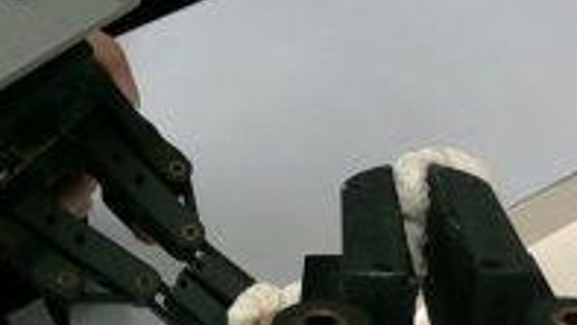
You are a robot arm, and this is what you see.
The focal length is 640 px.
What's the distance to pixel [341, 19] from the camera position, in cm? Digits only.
42.0
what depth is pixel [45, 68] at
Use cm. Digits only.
17.7
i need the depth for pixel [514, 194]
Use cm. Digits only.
26.5
